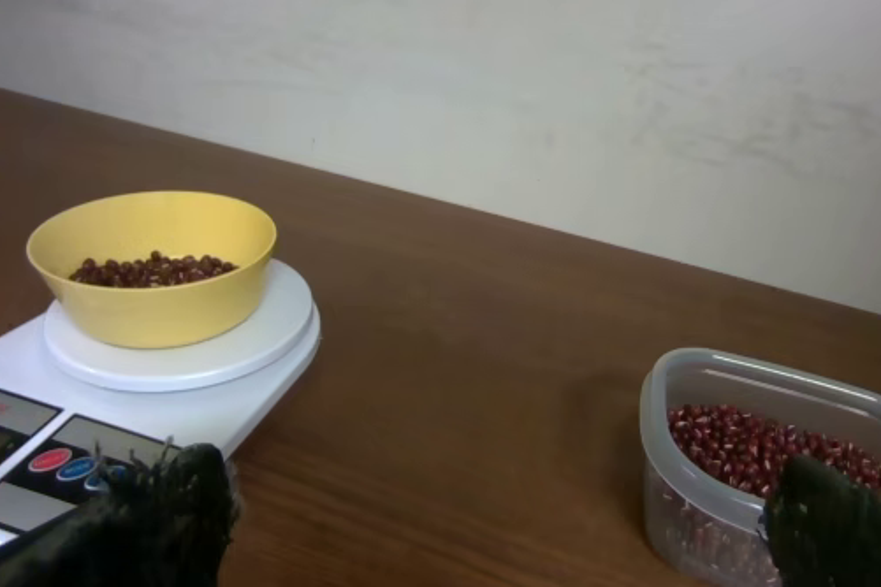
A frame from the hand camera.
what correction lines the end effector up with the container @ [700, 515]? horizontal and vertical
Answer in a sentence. The alignment correction needed for the container @ [700, 515] in the gripper frame is 84 mm to the right and 130 mm down.
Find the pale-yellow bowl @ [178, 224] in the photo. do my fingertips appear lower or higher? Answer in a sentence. The fingertips are lower in the photo.
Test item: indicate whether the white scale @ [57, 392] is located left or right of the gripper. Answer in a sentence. The lateral correction needed for the white scale @ [57, 392] is to the left.
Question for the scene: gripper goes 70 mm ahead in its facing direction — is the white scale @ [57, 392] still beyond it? yes
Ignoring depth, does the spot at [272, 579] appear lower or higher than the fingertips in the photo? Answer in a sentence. The spot at [272, 579] is lower in the photo.
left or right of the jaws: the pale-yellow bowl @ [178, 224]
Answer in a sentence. To bring the tool in line with the pale-yellow bowl @ [178, 224], nudge it left.
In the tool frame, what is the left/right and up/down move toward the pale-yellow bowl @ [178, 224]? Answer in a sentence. It's 214 mm to the left and 54 mm down in the gripper's frame.
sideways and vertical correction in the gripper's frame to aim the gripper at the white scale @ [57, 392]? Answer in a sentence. It's 228 mm to the left and 104 mm down in the gripper's frame.
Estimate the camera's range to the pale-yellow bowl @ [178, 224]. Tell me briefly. The camera depth at the pale-yellow bowl @ [178, 224] is 366 mm.
